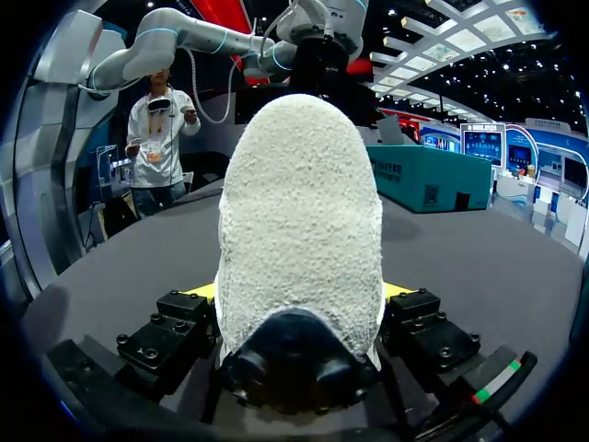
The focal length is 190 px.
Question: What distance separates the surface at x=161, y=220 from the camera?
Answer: Approximately 34.2 centimeters.

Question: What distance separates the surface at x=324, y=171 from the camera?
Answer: Approximately 7.0 centimeters.

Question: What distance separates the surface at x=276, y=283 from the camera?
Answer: Approximately 6.2 centimeters.

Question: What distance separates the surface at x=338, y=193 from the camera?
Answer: Approximately 7.0 centimeters.

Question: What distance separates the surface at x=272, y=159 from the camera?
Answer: Approximately 7.1 centimeters.

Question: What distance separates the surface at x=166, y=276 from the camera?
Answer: Approximately 16.8 centimeters.

